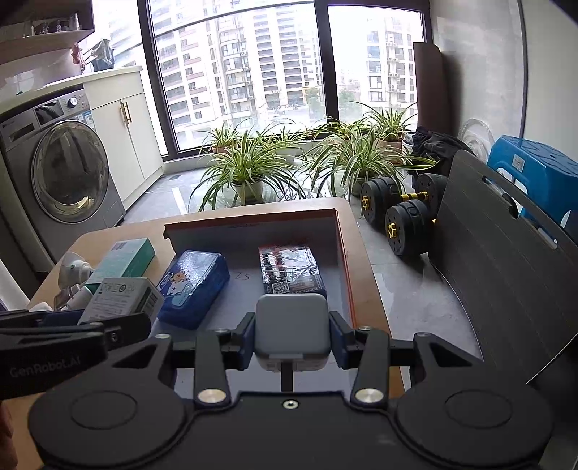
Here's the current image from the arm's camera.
Check whether the camera can see a pale grey charger block.
Yes

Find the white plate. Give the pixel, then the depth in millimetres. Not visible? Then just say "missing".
missing

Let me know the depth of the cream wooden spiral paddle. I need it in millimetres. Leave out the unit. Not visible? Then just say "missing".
missing

Point to a grey board. Not visible? Then just say "missing".
(499, 260)

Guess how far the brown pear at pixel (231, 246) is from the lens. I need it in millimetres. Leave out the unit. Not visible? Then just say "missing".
missing

